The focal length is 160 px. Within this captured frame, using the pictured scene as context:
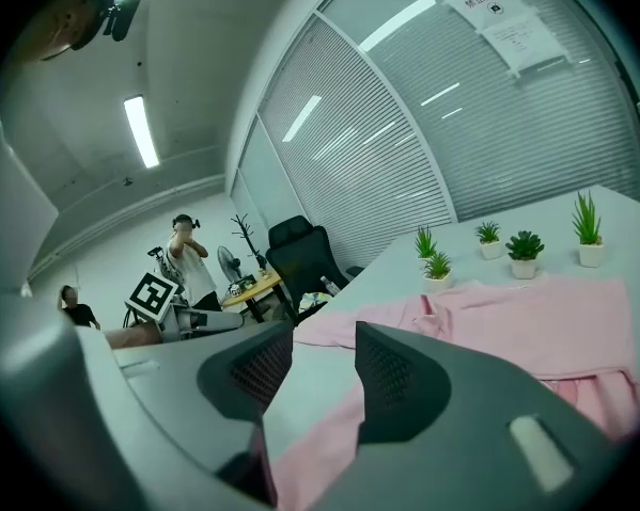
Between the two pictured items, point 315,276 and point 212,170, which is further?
point 212,170

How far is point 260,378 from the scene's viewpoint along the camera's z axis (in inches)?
2.60

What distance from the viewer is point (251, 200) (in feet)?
7.512

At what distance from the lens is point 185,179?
93.29 inches

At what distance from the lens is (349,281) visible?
1420 mm

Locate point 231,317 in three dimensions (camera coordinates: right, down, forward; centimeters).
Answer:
(-14.6, 10.4, 24.2)

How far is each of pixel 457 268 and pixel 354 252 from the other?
92.1cm

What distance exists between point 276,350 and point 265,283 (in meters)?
1.447

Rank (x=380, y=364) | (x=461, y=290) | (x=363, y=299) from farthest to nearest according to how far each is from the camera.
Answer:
(x=363, y=299)
(x=461, y=290)
(x=380, y=364)

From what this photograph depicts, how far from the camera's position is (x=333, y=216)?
1234mm

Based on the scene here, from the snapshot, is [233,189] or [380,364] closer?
[380,364]

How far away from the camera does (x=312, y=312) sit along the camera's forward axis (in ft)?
3.507

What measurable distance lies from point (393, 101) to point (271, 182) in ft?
4.692

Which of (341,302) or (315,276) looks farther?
(315,276)

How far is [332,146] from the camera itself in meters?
0.933

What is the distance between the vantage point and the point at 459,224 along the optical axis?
57.3 centimetres

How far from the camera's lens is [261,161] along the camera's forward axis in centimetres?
163.7

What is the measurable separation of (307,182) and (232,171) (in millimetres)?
1948

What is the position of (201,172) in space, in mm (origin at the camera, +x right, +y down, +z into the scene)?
(-2329, -1588, 2513)

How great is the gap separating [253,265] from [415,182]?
304.0cm

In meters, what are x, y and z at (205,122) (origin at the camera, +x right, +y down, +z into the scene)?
(-1.894, -2.143, 1.817)

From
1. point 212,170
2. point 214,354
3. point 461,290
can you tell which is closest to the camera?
point 214,354

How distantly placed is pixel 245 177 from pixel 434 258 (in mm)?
2564
